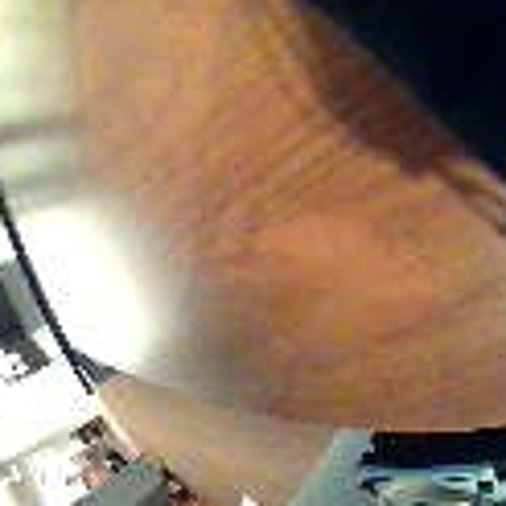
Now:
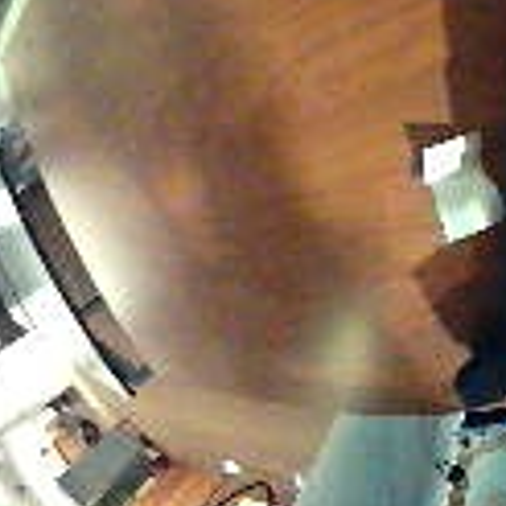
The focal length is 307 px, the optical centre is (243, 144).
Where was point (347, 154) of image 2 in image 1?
[70, 42]
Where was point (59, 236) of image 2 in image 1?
hidden
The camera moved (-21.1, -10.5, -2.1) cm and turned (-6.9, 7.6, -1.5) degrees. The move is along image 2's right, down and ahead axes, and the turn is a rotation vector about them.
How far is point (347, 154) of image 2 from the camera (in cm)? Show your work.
Same point in image 1: (70, 42)
Lens distortion: too large to triangulate
Depth ~ 18.9 cm
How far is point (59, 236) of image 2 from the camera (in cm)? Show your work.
Same point in image 1: hidden, so can't triangulate
Depth ~ 245.7 cm
